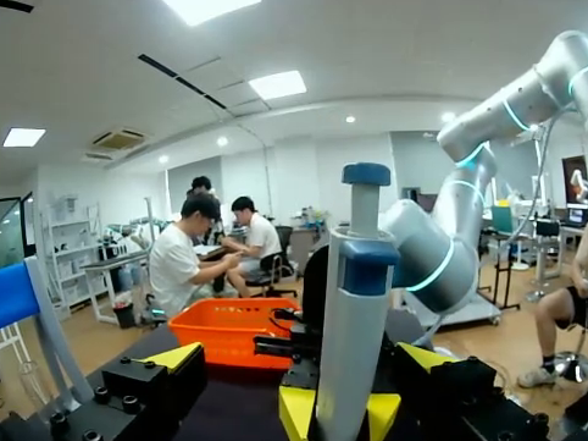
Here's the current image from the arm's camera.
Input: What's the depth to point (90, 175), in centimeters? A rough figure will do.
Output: about 399 cm
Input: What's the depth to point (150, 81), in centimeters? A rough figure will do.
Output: about 217 cm
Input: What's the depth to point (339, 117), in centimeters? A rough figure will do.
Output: about 410 cm
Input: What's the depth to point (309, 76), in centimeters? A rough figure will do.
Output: about 279 cm
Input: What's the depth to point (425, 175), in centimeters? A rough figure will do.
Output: about 489 cm
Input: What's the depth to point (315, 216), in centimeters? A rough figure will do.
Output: about 415 cm
